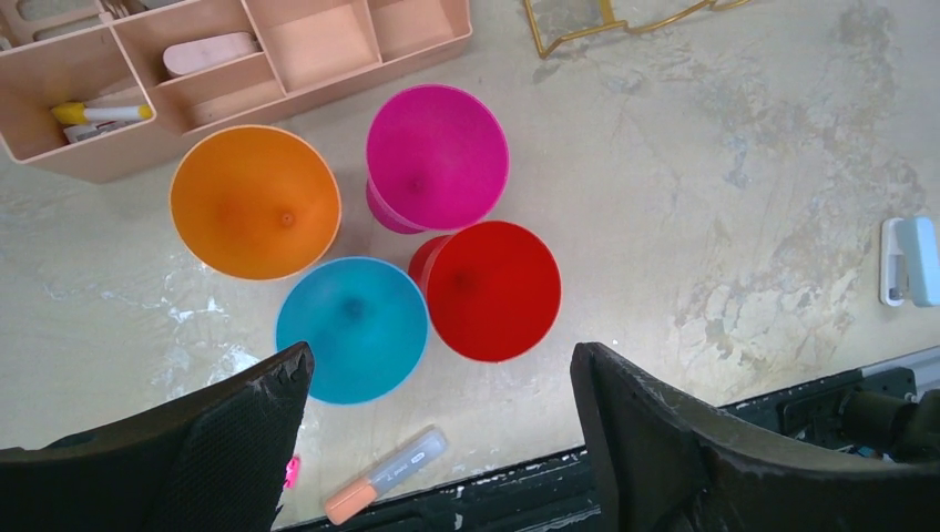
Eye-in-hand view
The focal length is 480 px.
Operator: Printing this photo line by line beginning at the top, would the blue cup at (354, 310) start printing earlier than the orange cup at (256, 210)?
Robot: no
Operator: Using the usual image convention with the origin at the top-left corner, which has a smaller row index: the orange cup at (256, 210) or the orange marker at (357, 495)?
Robot: the orange cup
